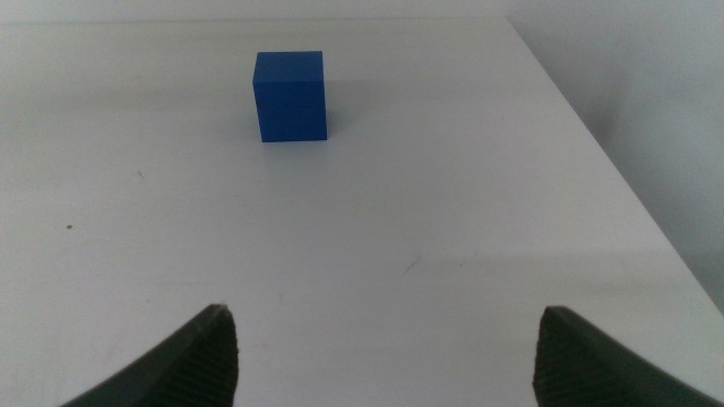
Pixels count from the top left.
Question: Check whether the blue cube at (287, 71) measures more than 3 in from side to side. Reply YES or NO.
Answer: NO

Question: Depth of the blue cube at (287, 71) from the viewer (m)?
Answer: The camera is 0.378 m from the blue cube at (287, 71).

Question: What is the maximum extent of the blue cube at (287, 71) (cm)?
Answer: Maybe 7.0 cm.

